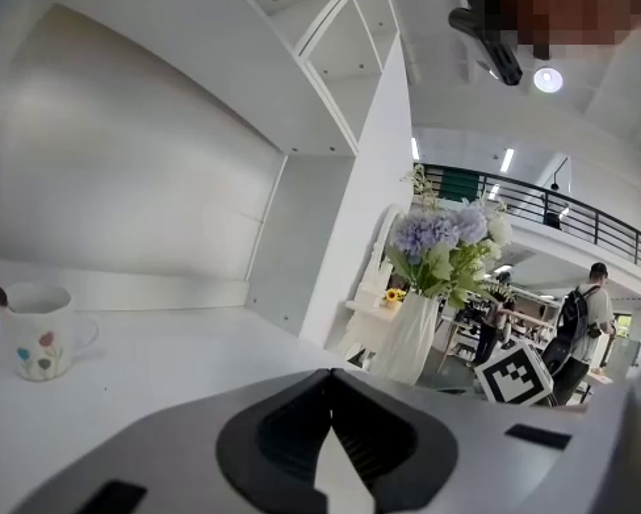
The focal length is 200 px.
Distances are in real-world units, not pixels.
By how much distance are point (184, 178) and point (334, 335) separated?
122.3 centimetres

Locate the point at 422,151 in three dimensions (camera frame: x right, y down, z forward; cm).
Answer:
(259.4, -276.2, 452.2)

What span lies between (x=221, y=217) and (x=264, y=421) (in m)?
0.55

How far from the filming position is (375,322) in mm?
1143

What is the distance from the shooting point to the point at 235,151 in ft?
1.61

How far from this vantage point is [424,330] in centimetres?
26.4

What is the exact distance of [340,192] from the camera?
0.51 m

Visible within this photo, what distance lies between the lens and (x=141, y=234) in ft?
1.15

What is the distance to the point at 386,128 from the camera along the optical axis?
3.746 feet

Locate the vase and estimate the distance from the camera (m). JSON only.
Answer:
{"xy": [407, 333], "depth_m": 0.269}

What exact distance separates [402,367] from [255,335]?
13.52 inches

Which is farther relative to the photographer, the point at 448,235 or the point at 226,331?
the point at 226,331

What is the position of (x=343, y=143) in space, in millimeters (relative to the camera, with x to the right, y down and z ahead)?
(56, -285, 466)

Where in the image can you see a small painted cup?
(38, 330)

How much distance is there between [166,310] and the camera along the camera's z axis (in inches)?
15.44

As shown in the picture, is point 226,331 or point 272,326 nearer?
point 226,331

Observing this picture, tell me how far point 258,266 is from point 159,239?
0.29 m

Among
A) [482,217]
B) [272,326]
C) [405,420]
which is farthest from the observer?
[272,326]

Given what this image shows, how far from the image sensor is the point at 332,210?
1.688 feet
